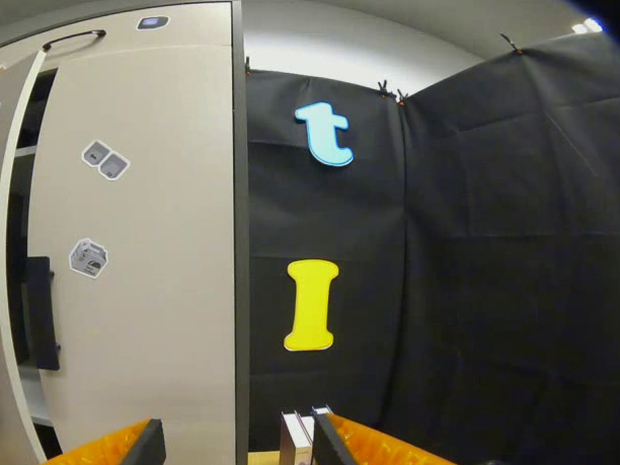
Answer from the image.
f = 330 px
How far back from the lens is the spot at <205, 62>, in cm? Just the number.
35.7
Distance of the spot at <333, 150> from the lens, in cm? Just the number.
107.0
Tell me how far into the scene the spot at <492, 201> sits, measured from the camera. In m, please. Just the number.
0.846
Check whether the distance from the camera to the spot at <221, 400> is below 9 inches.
Nope.
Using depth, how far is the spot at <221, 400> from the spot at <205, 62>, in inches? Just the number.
18.9
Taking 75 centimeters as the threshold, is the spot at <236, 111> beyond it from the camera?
Nope.
